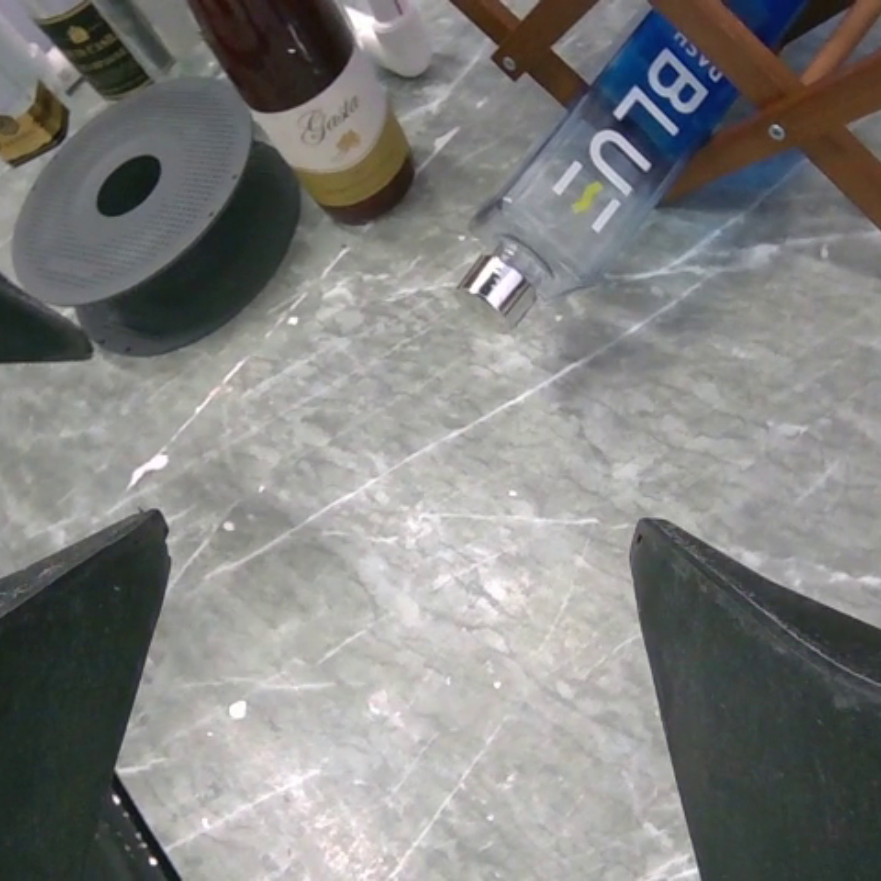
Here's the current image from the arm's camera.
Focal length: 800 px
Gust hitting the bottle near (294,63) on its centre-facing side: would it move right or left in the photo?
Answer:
left
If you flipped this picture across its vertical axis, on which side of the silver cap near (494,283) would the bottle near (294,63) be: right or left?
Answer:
right
